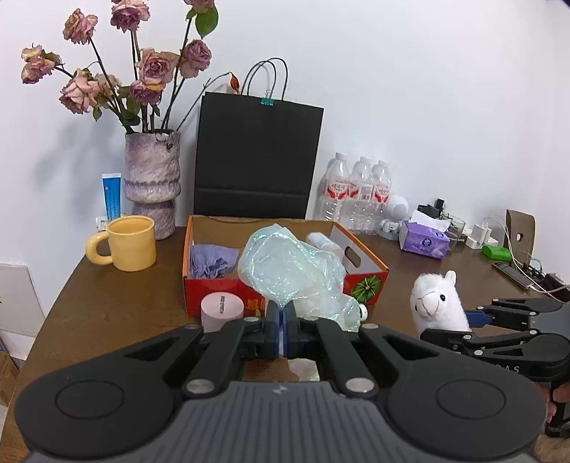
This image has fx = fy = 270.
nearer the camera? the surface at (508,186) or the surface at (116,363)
The surface at (116,363)
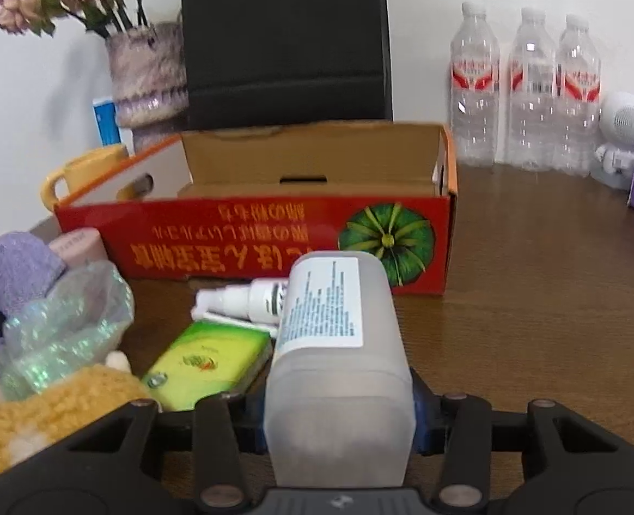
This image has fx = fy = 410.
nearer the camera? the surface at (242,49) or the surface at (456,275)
The surface at (456,275)
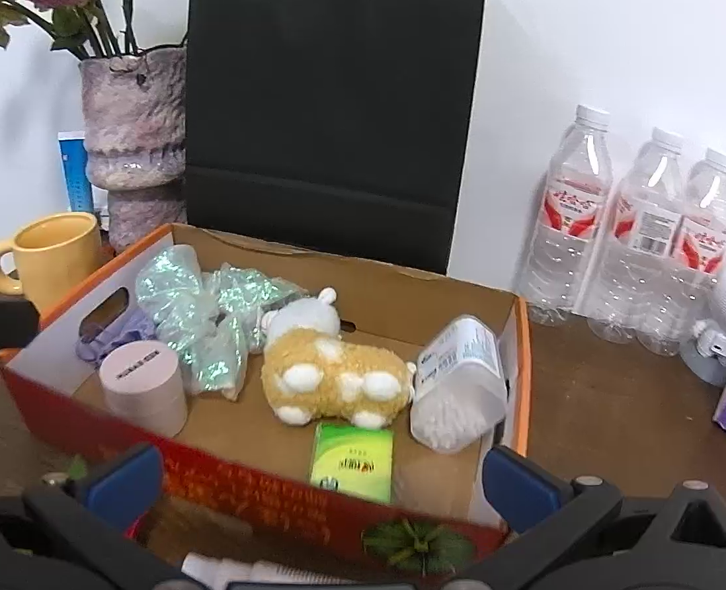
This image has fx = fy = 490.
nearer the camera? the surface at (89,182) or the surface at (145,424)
The surface at (145,424)
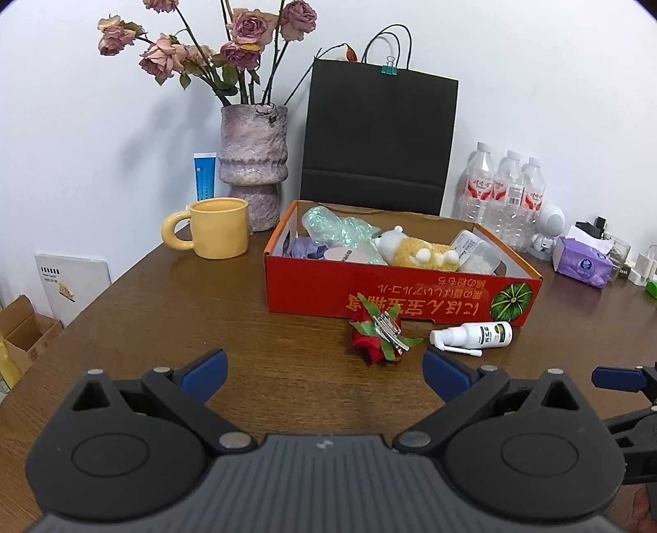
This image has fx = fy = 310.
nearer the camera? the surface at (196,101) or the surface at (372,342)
The surface at (372,342)
